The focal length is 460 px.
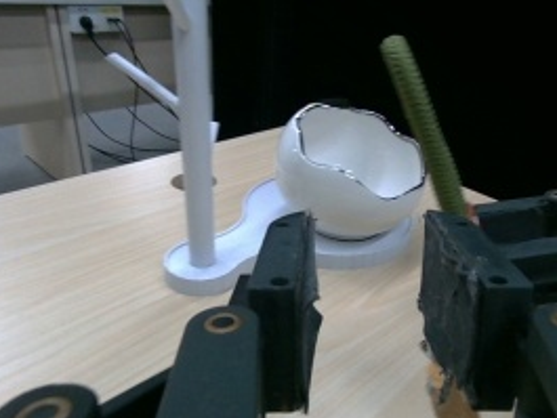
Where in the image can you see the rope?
[423,122]

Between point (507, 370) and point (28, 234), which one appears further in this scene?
point (28, 234)

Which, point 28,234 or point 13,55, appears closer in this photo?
point 28,234

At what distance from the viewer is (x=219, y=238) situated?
393 millimetres

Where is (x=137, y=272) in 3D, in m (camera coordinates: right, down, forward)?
(-0.108, 0.050, 0.371)

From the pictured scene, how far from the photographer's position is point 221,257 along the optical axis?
36.7cm

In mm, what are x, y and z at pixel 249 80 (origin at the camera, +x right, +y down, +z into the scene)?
(-81, -376, 1364)

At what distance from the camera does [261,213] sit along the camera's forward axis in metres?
0.43

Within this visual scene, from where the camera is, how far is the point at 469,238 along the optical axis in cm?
8.8

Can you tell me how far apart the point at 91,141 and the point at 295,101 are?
103.8 centimetres

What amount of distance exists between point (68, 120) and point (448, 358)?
1.62 metres

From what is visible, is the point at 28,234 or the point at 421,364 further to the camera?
the point at 28,234

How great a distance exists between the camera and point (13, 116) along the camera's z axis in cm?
142.0

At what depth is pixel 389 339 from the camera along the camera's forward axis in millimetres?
313

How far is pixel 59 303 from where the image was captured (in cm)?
33.7

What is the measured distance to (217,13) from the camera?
1281 millimetres

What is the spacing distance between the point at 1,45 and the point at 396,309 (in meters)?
1.38

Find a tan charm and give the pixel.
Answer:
(450, 410)

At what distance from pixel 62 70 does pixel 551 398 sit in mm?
1581
